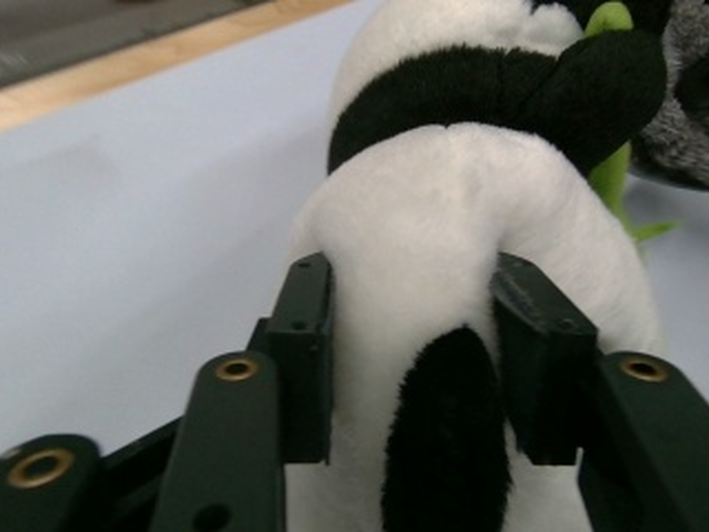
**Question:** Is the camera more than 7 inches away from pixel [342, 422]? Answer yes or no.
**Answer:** No

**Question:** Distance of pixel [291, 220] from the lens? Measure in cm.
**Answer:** 26.6 centimetres

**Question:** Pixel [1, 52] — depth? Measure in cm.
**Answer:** 140.8 centimetres

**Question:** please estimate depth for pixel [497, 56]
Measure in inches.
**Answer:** 5.7 inches

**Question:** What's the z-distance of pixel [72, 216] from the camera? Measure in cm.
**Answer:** 24.7 centimetres

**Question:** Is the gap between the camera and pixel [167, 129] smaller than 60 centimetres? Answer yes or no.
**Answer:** Yes

